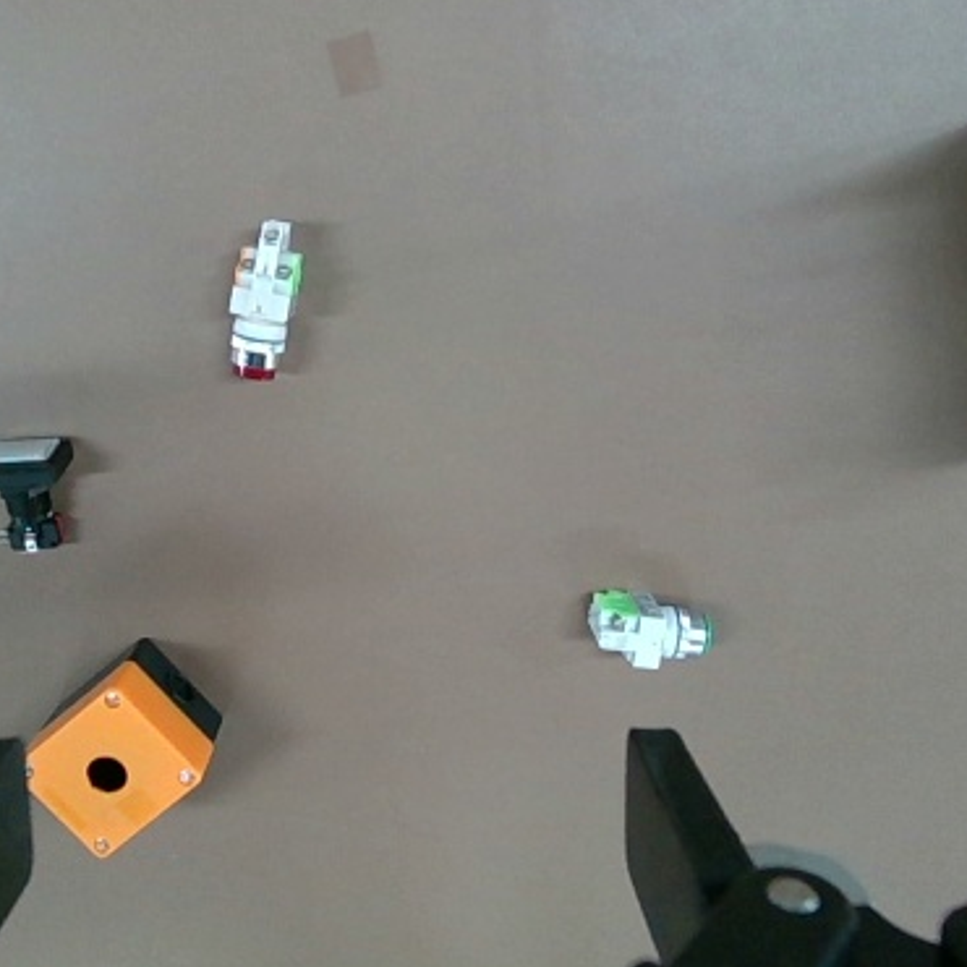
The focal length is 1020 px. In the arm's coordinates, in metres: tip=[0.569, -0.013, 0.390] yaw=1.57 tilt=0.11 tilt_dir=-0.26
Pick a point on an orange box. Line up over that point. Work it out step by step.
Orange box: at (124, 748)
Going straight down, the gripper lands at: (399, 348)
Offset right in the image: about -0.146 m
Offset up in the image: about -0.198 m
Image right, in the arm's axes = (cos(yaw), sin(yaw)) = (cos(1.57), sin(1.57)) = (0.001, 1.000)
Image up, in the arm's axes = (-sin(yaw), cos(yaw)) = (-1.000, 0.001)
Move = offset right * image right + offset up * image up = -0.146 * (0.001, 1.000) + (-0.198) * (-1.000, 0.001) = (0.198, -0.146) m
Goal = tip + move = (0.569, -0.013) + (0.198, -0.146) = (0.767, -0.159) m
Length of the move = sqrt(0.198^2 + (-0.146)^2) = 0.246 m
Already lined up (within 0.02 m)? 0.246 >= 0.02, so no
